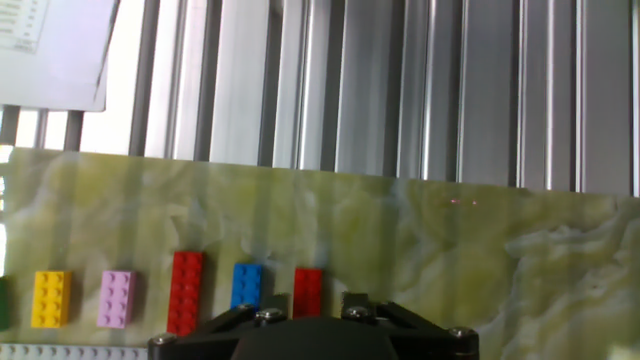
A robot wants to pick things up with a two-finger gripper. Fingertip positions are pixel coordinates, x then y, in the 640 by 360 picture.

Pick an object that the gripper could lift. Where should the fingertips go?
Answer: [[21, 297], [87, 299]]

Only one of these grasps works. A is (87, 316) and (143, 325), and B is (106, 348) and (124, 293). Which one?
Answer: A

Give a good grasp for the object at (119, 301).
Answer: [[86, 294], [152, 301]]

